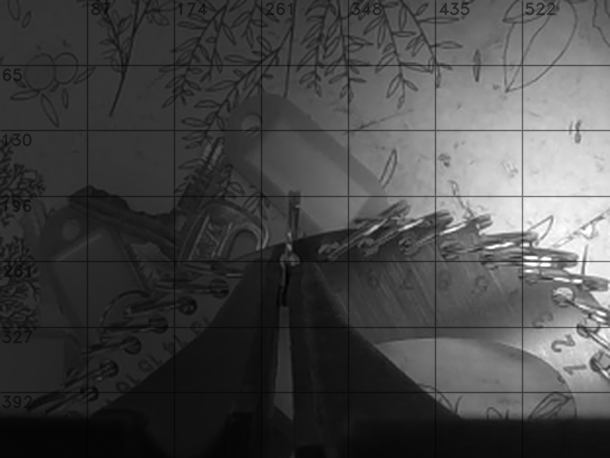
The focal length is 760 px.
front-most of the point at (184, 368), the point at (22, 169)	point at (184, 368)
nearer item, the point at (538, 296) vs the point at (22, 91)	point at (538, 296)
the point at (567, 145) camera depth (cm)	18
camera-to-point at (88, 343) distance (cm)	20
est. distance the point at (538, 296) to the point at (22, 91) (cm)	15
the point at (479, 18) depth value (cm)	18
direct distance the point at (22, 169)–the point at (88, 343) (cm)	5
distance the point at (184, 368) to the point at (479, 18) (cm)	13
